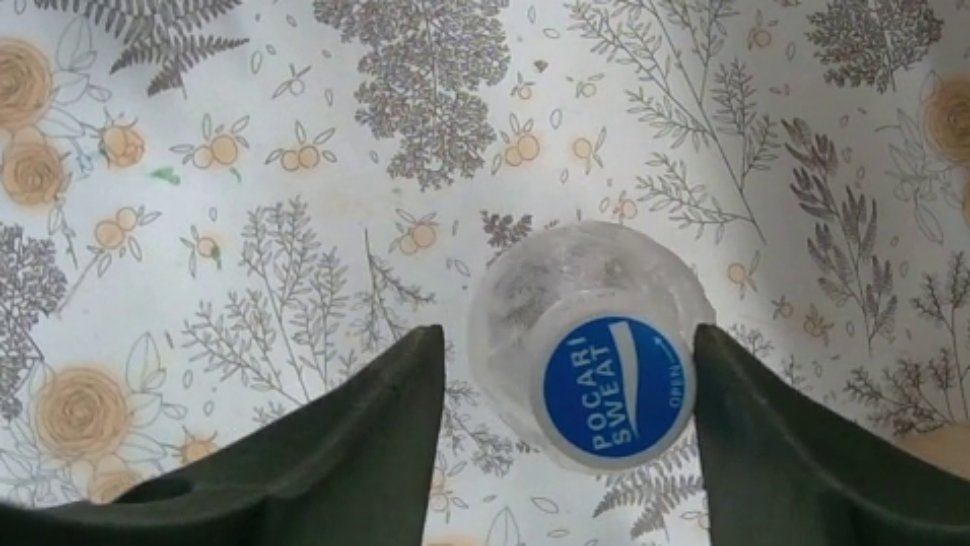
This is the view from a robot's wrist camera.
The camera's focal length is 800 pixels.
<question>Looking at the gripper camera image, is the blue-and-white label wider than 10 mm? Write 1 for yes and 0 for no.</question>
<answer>1</answer>
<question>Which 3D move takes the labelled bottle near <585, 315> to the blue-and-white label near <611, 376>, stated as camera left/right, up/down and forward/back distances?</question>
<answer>4 mm to the right / 10 mm down / 1 mm back</answer>
